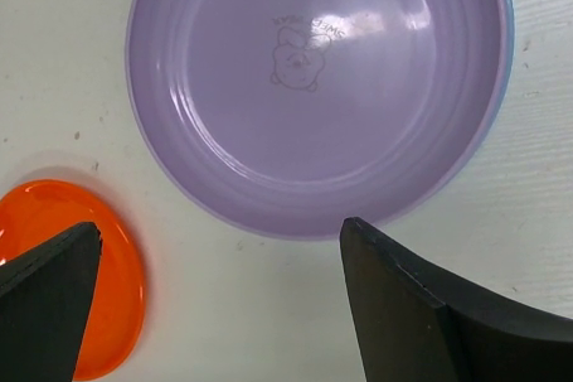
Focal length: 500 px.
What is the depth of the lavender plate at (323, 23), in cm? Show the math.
Real size ≈ 19.6 cm
Edges: (127, 48), (511, 48)
Apparent size = 511 − 127 = 384 px
Depth = focal length × real size ÷ apparent size = 500 × 19.6 ÷ 384 = 25.5 cm
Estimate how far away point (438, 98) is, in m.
0.25
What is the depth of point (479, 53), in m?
0.23
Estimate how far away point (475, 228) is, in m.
0.27
